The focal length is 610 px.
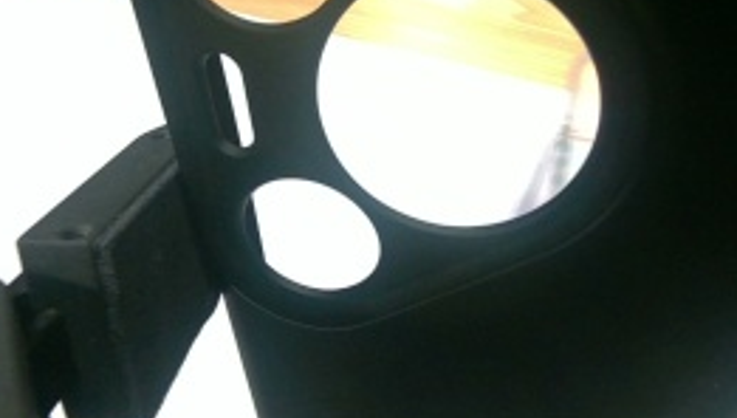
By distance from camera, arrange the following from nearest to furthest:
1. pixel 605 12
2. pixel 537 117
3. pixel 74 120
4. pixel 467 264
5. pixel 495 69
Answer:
pixel 605 12 → pixel 467 264 → pixel 537 117 → pixel 495 69 → pixel 74 120

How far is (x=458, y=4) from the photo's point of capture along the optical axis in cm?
43.3

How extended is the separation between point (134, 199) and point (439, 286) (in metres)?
0.041

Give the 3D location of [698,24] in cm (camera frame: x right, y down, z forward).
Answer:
(3.6, -2.0, 6.2)

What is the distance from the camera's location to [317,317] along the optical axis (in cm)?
9.1

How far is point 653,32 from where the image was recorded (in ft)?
0.208

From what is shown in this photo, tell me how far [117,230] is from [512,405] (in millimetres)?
60

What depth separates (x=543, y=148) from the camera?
31.8 cm

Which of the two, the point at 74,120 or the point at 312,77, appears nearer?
the point at 312,77

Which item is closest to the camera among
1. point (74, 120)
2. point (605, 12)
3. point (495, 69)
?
point (605, 12)

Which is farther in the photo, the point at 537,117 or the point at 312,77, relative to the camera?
the point at 537,117

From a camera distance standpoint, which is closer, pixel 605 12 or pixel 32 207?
pixel 605 12

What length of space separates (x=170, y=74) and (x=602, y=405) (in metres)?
0.077

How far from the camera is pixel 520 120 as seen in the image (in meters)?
0.332

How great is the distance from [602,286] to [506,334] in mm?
15

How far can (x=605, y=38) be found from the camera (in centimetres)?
6.5

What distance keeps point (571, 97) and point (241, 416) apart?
23.3cm

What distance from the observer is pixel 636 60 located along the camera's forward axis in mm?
65

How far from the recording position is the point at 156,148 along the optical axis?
0.299 ft

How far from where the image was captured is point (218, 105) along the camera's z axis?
80mm

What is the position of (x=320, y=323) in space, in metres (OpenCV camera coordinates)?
(-0.007, 0.016, 0.092)

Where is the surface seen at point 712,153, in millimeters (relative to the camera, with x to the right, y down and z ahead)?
(41, -6, 69)
